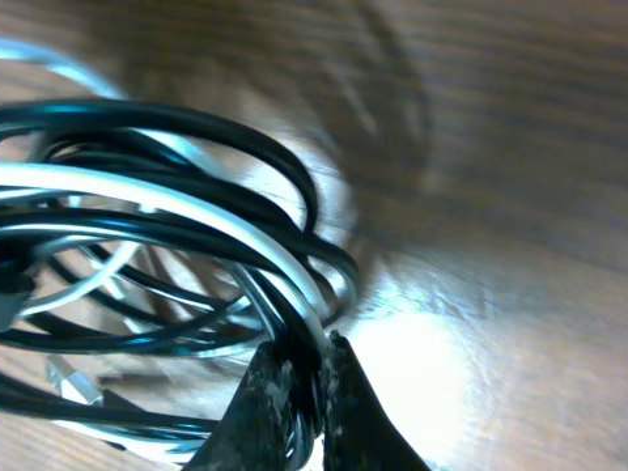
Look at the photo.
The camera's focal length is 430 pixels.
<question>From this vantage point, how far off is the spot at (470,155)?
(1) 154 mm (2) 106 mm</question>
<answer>(2) 106 mm</answer>
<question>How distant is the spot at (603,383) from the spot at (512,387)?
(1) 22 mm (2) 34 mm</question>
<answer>(1) 22 mm</answer>
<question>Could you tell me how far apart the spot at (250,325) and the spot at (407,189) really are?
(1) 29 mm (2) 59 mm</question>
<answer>(2) 59 mm</answer>
